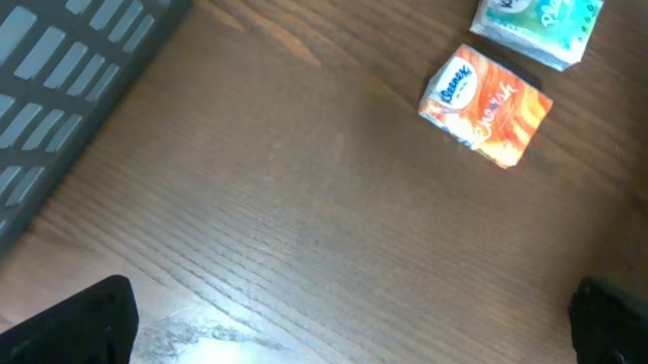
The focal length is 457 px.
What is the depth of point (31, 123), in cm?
22.5
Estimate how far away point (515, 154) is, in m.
0.29
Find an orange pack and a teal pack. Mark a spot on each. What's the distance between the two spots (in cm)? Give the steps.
Orange pack: pixel (486, 105), depth ≈ 29.8 cm
Teal pack: pixel (540, 13), depth ≈ 30.6 cm
Offset across the image ≈ 7.4 cm
Depth offset = 30.6 - 29.8 = 0.8 cm
Distance = sqrt(offset across the image^2 + depth offset^2) = sqrt(7.4^2 + 0.8^2) = 7.4 cm
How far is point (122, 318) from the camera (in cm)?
9.3
